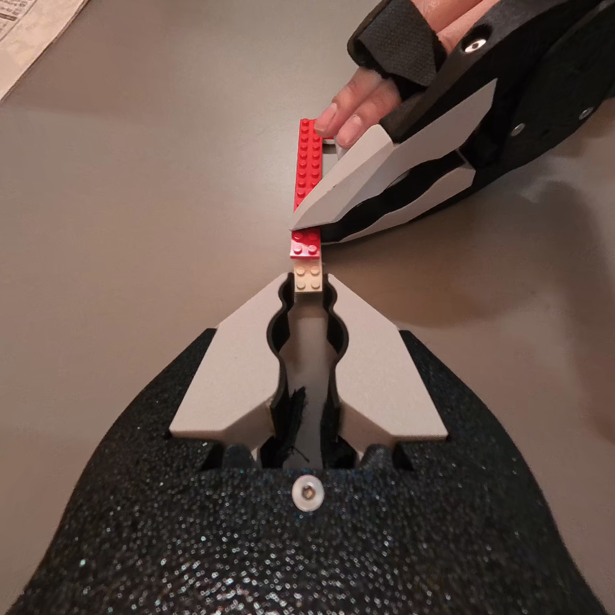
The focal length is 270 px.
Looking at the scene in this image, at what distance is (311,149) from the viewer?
0.171 m

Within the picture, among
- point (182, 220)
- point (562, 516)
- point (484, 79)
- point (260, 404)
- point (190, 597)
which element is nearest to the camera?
point (190, 597)

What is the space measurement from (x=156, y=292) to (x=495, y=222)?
0.218m

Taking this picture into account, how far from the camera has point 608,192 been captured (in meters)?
0.176

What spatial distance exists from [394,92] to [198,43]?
8.20 inches

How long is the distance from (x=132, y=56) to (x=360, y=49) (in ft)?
0.719

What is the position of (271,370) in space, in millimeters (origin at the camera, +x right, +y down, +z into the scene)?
(-11, 18, 79)

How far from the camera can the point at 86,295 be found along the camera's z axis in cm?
16.9

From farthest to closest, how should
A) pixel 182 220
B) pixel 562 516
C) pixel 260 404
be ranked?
pixel 182 220, pixel 562 516, pixel 260 404

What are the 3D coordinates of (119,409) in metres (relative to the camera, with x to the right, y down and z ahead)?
(-0.105, 0.056, 0.151)

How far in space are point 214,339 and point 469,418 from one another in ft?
0.250

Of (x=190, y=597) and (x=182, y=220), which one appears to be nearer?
(x=190, y=597)

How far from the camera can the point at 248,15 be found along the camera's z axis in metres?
0.229

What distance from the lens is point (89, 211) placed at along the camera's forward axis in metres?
0.184

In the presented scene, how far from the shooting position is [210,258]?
0.173 metres

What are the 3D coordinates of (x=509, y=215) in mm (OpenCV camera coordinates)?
(128, -59, 174)

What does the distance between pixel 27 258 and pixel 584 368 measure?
0.341 m

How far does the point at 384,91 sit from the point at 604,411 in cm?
19.3

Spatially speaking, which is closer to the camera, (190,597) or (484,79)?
(190,597)

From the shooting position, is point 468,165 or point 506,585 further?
point 468,165

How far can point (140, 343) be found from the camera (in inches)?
6.30

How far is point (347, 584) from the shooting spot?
41mm

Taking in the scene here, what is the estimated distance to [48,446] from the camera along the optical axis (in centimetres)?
14.7
